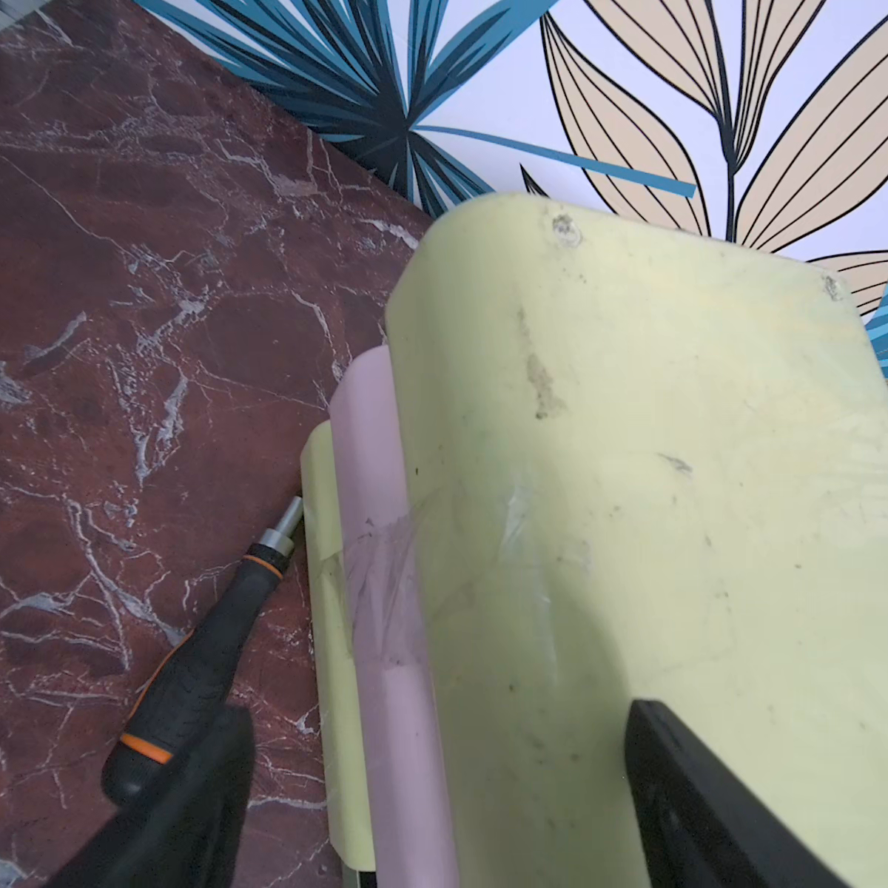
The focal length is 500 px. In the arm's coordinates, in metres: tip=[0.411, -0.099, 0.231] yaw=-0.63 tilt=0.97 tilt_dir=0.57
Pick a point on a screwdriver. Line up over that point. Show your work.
Screwdriver: at (183, 695)
Spot straight below the gripper: (252, 688)
Offset right in the picture ≈ -0.035 m
Offset up in the picture ≈ -0.002 m
Picture right, in the arm's axes = (cos(yaw), sin(yaw)) = (cos(-0.63), sin(-0.63)) = (0.808, -0.589)
Picture up, in the arm's axes = (-sin(yaw), cos(yaw)) = (0.589, 0.808)
Move = offset right × picture right + offset up × picture up = -0.035 × (0.808, -0.589) + (-0.002) × (0.589, 0.808) = (-0.029, 0.019) m
Goal = tip + move = (0.411, -0.099) + (-0.029, 0.019) = (0.382, -0.080) m
Distance to move = √((-0.029)² + 0.019²) = 0.035 m
Already lined up (within 0.02 m)? 0.035 ≥ 0.02, so no
